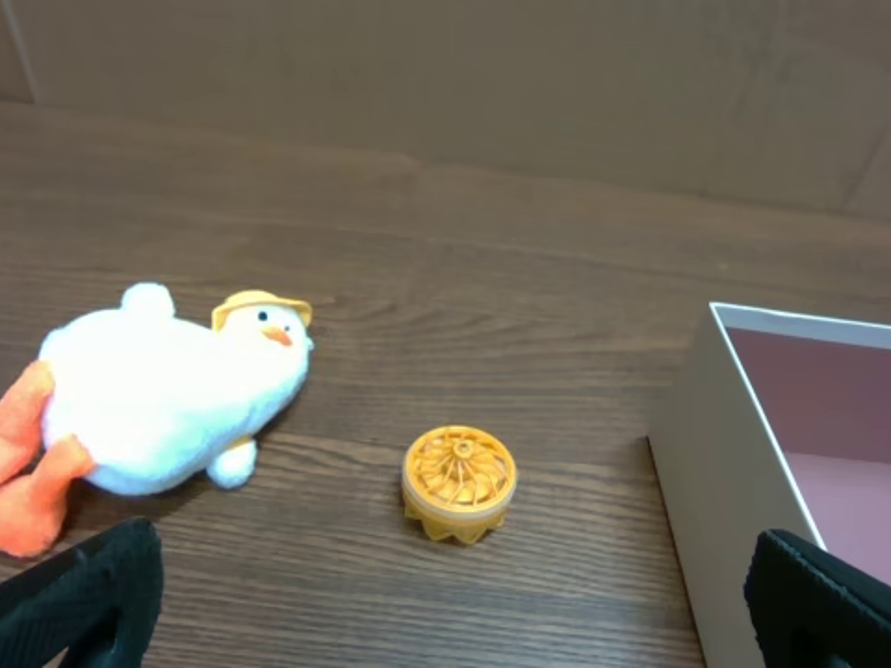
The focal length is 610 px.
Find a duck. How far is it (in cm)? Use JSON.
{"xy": [160, 401], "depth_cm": 23.7}
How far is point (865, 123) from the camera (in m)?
0.549
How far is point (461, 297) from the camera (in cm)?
41.7
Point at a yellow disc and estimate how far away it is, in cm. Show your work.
Location: (457, 485)
Opposite edges: (452, 539), (464, 426)
Span in the image = sqrt((464 - 452)^2 + (539 - 426)^2) = 114 px
Real span: about 5.4 cm
Distance = focal length * real span / span in the image = 610 * 5.4 / 114 = 28.9 cm
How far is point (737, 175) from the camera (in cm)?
58.7
